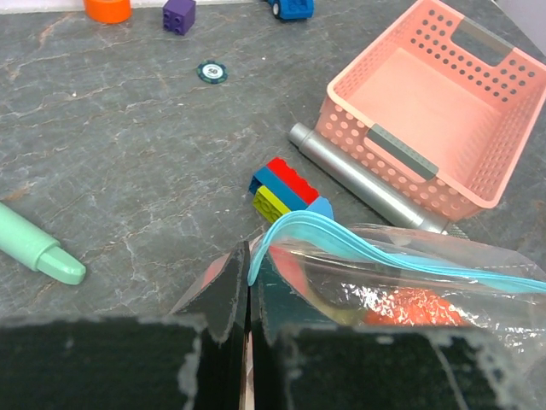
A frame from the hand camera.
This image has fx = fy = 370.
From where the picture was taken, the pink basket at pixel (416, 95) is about 552 millimeters away.
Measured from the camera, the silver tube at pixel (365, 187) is 417 millimeters away.
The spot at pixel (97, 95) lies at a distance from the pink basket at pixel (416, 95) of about 438 millimeters.
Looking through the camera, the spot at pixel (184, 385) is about 34 millimeters away.
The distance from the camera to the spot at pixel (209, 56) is 498 millimeters.
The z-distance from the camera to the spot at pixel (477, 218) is 469 millimeters.
